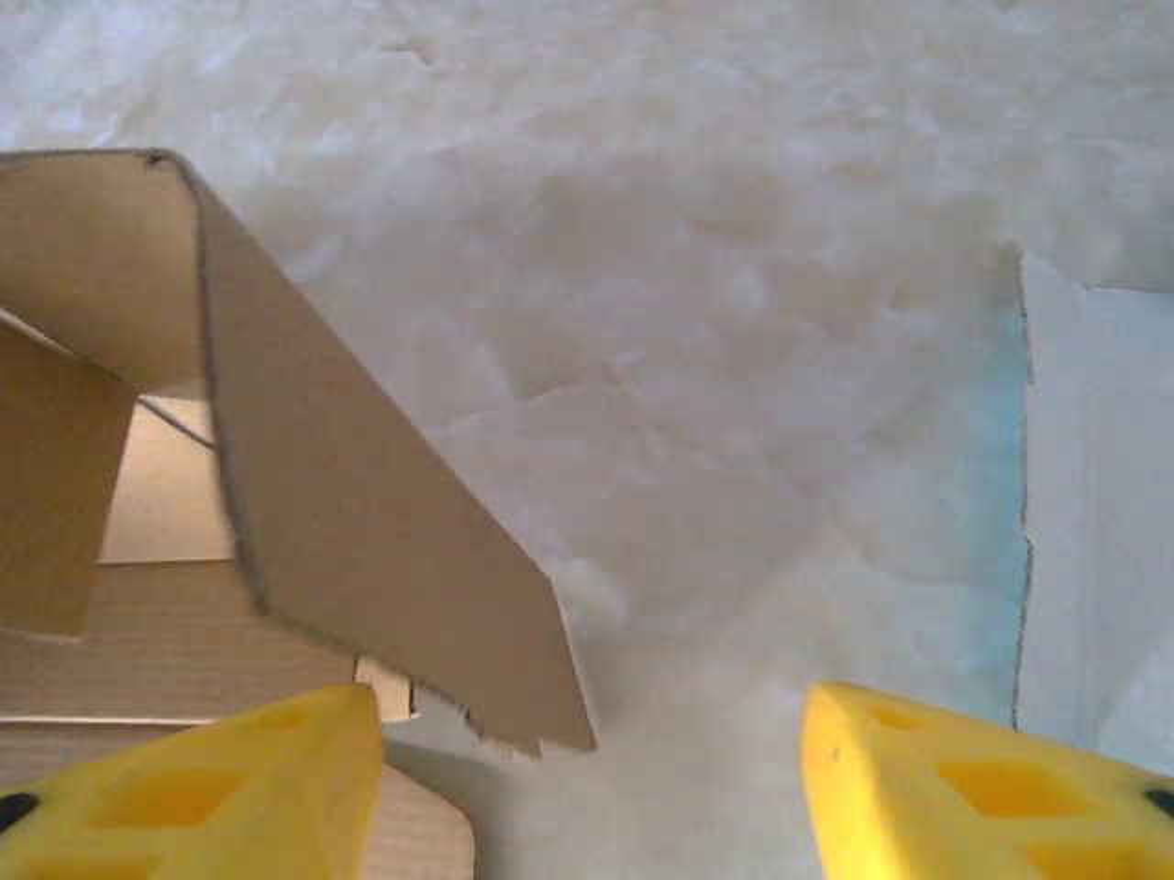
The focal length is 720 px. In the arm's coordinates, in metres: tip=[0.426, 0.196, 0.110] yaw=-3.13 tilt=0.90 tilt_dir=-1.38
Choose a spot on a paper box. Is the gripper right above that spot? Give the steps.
Paper box: at (1094, 688)
Spot straight below the gripper: (674, 745)
Error right in the picture ≈ 0.099 m
Error up in the picture ≈ 0.011 m
Picture right, in the arm's axes = (cos(yaw), sin(yaw)) = (cos(-3.13), sin(-3.13)) = (-1.000, -0.012)
Picture up, in the arm's axes = (-sin(yaw), cos(yaw)) = (0.012, -1.000)
Move = error right × picture right + error up × picture up = 0.099 × (-1.000, -0.012) + 0.011 × (0.012, -1.000) = (-0.099, -0.012) m
Goal = tip + move = (0.426, 0.196) + (-0.099, -0.012) = (0.327, 0.184) m
Distance to move = √((-0.099)² + (-0.012)²) = 0.100 m
Lined up (within 0.02 m)? 0.100 ≥ 0.02, so no
